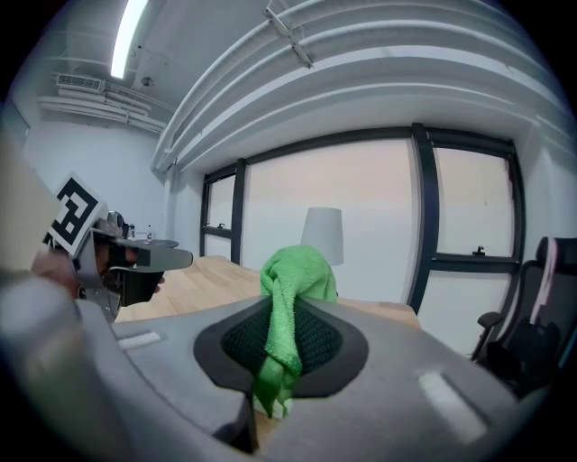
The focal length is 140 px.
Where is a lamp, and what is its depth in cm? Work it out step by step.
Location: (323, 225)
Edge pixels: (302, 236), (342, 236)
Size in the image = 342 - 302 = 40 px
Real size ≈ 11.9 cm
Distance = focal length · real size / size in the image = 140 · 11.9 / 40 = 41.6 cm
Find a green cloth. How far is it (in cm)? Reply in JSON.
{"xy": [297, 270], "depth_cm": 10.3}
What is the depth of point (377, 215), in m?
0.784
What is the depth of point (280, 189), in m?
1.205
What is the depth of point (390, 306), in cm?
44.2
